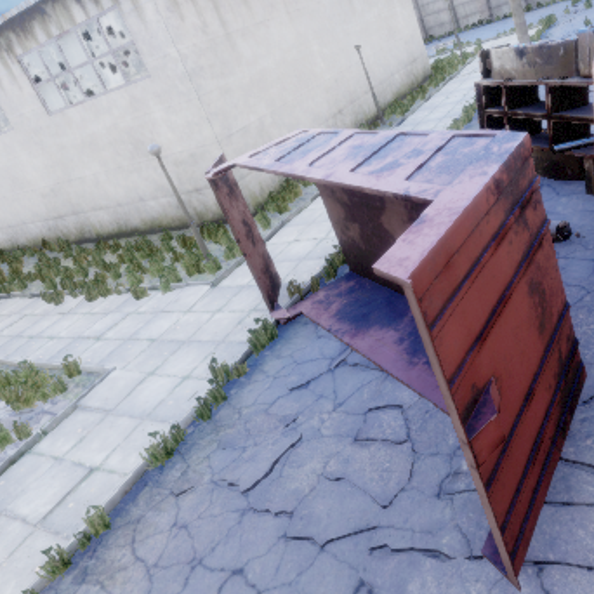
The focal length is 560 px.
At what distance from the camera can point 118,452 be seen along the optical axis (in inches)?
365

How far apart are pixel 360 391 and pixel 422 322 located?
4.52m

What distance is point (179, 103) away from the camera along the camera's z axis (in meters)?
16.0

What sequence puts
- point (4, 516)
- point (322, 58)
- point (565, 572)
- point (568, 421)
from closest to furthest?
point (565, 572), point (568, 421), point (4, 516), point (322, 58)

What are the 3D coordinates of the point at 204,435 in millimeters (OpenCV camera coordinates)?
(-1296, 1938, 8644)

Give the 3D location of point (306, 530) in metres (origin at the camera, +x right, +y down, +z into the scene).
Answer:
(0.15, 2.45, 6.38)

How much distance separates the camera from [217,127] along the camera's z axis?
634 inches

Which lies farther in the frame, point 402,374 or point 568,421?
point 402,374

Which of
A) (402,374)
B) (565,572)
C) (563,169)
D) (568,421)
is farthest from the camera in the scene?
(563,169)

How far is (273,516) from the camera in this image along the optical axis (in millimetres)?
6809

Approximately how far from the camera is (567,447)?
5.78m

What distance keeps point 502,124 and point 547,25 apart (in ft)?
66.2

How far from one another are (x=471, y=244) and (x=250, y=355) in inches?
251

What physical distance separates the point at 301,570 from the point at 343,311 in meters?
4.64

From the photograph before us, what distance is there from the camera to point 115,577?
7090 millimetres

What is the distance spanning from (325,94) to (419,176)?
16283 millimetres

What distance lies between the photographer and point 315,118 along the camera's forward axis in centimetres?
1967

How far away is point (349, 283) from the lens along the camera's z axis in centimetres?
1069

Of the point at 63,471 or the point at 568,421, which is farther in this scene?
the point at 63,471

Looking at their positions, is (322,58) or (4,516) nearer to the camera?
(4,516)

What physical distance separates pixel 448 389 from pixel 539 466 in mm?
2156

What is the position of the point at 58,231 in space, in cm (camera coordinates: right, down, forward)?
(-958, -284, 2365)

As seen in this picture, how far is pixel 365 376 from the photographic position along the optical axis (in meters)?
8.29
